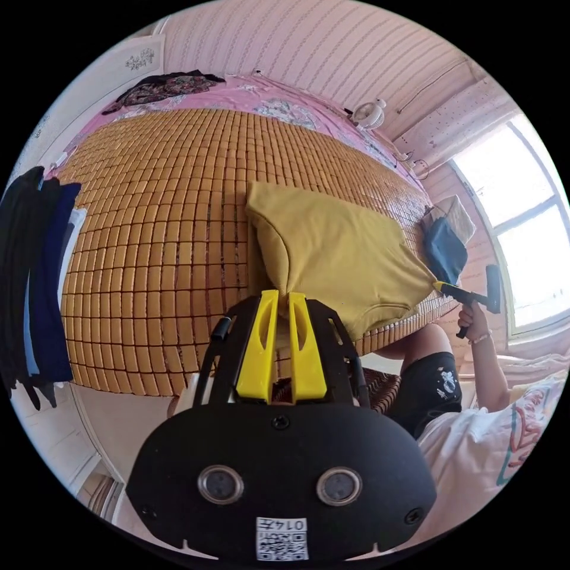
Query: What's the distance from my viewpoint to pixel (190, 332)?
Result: 7.6 inches
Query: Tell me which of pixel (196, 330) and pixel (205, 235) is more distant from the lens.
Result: pixel (205, 235)
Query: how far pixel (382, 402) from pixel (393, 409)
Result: 1.4 inches
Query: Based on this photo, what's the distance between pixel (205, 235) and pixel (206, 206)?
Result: 2.2 inches
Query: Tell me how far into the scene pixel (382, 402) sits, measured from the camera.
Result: 12.0 inches
